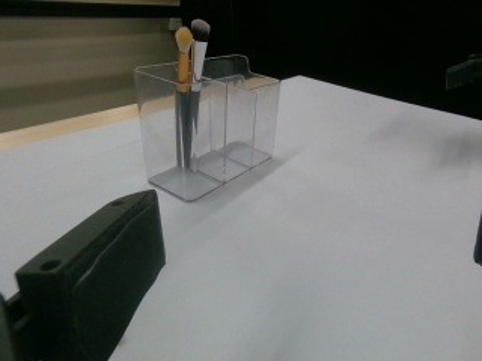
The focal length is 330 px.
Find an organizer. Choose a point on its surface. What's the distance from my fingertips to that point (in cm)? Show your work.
Where the fingertips would meet: at (314, 202), depth ≈ 11.4 cm
Organizer: at (207, 122), depth ≈ 25.6 cm
Forward = object depth − fingertip depth = 25.6 − 11.4 = 14.2 cm
Right of the fingertips ≈ -7.2 cm
Down from the fingertips ≈ -5.3 cm
Total distance = √(forward² + right² + down²) = √(14.2² + (-7.2)² + (-5.3)²) = 16.8 cm
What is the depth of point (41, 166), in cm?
29.9
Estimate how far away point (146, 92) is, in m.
0.248
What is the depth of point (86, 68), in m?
1.423
